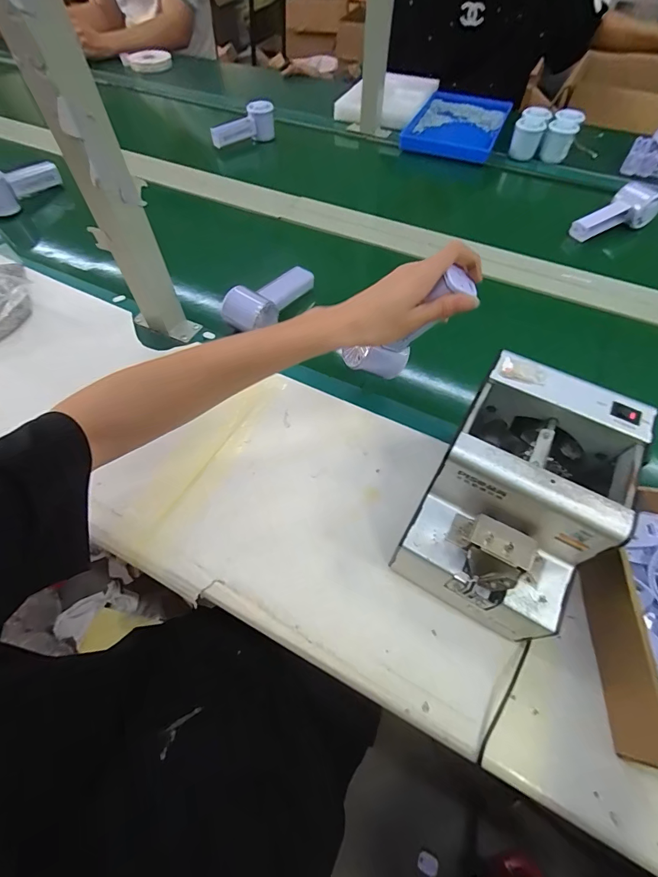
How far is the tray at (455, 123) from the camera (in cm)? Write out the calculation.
Edge pixels: (405, 126), (496, 141)
Physical span ≈ 21.5 cm
Span in pixels = √((496 − 405)² + (141 − 126)²) = 92 px
Focal length ≈ 390 px
Distance = focal length × physical span / span in pixels = 390 × 21.5 / 92 = 91.1 cm
